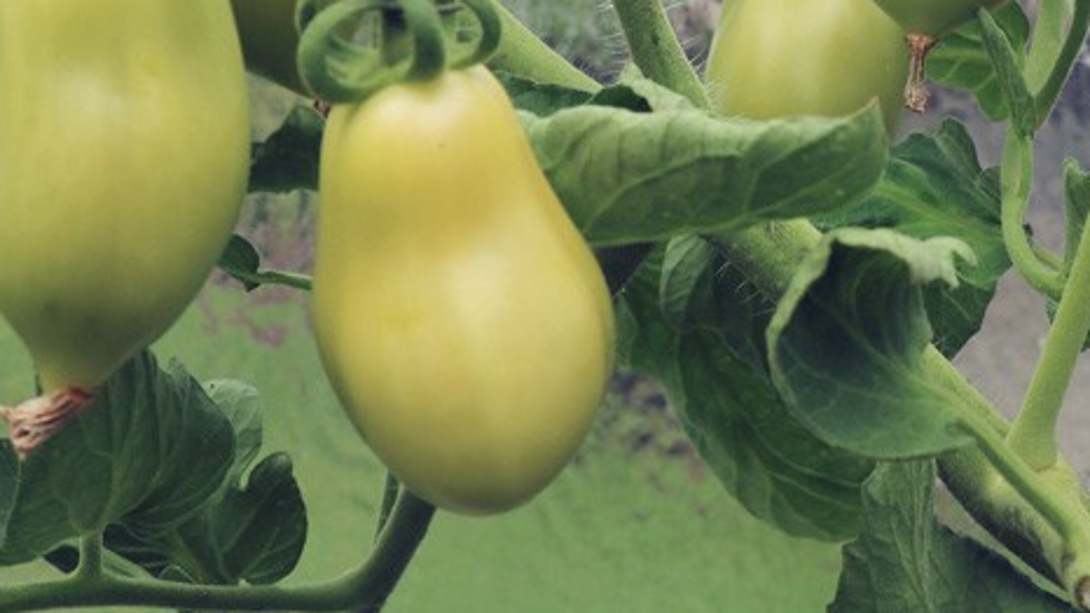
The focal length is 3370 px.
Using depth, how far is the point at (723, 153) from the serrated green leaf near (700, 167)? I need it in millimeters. 6
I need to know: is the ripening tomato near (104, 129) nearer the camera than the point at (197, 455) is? yes
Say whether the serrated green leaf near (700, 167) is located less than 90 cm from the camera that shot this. yes
